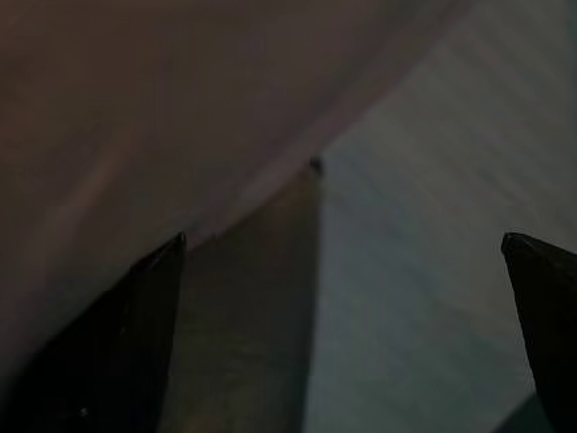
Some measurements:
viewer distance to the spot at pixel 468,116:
654 millimetres
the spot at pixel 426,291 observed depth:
709 millimetres
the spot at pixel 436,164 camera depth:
678 millimetres
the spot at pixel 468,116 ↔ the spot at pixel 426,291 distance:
234 millimetres
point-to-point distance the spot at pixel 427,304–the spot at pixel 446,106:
259 millimetres
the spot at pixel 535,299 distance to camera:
102 millimetres
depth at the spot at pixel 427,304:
713 millimetres
